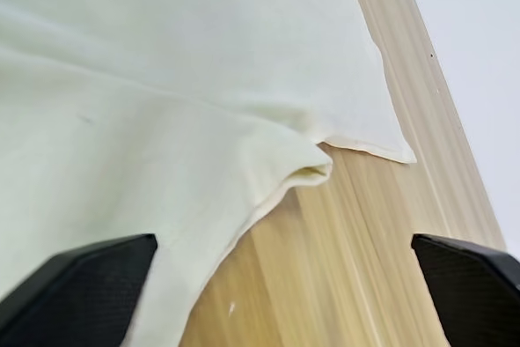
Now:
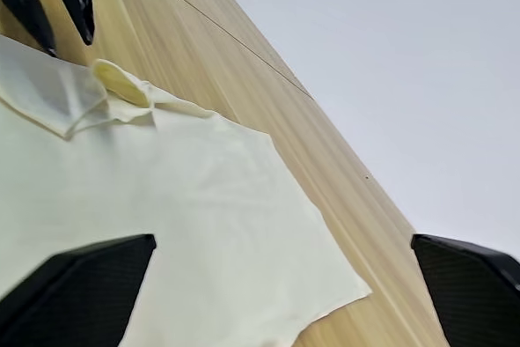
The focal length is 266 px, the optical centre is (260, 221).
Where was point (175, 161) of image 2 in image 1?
out of view
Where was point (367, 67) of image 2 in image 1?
out of view
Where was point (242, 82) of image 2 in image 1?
out of view
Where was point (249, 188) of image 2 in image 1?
out of view
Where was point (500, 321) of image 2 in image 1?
on the gripper
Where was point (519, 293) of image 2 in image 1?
on the gripper
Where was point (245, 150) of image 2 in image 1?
out of view
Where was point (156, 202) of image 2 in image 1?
out of view
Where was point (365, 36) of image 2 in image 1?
out of view
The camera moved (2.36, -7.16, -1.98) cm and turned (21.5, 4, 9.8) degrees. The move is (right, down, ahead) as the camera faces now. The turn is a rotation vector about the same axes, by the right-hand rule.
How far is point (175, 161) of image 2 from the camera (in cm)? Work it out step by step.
Match in image 1: out of view, so can't triangulate
Depth by eye ≈ 26.4 cm
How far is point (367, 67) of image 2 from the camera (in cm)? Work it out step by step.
Match in image 1: out of view, so can't triangulate
Depth by eye ≈ 63.4 cm
